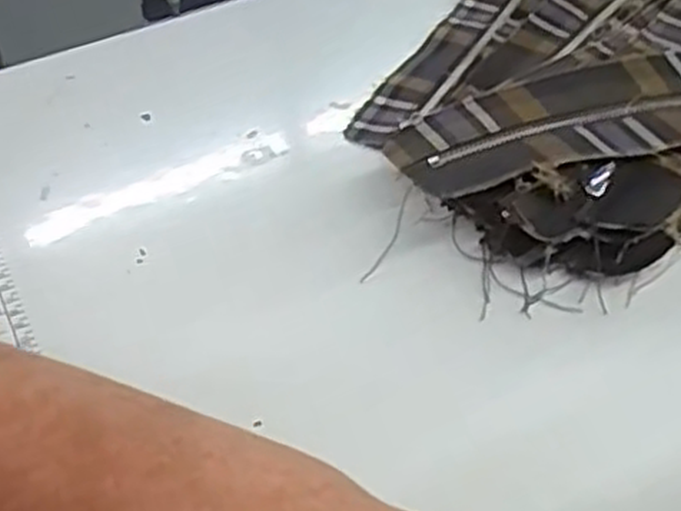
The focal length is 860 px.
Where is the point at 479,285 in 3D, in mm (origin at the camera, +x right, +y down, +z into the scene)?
(59, 13, 382)

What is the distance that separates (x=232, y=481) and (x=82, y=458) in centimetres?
4.4

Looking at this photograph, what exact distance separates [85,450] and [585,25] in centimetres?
42.2

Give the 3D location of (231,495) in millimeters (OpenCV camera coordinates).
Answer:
(-30, 65, 230)

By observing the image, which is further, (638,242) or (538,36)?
(538,36)

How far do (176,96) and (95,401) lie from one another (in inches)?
18.04

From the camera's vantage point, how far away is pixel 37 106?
0.60m

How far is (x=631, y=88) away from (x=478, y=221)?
0.341 ft

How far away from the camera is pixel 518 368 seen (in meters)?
0.35

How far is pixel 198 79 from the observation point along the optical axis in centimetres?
67.3

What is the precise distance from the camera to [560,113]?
1.368ft

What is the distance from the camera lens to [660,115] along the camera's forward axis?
1.395 ft

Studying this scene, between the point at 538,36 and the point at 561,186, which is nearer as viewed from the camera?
the point at 561,186

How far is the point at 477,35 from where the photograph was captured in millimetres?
556

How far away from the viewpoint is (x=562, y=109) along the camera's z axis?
418 millimetres

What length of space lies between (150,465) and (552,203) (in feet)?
0.71

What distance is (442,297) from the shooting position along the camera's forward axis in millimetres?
376

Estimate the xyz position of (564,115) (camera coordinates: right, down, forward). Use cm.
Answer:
(10.2, -6.5, 41.6)

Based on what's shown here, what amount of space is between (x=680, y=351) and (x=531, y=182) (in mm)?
89

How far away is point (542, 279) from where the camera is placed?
1.249ft
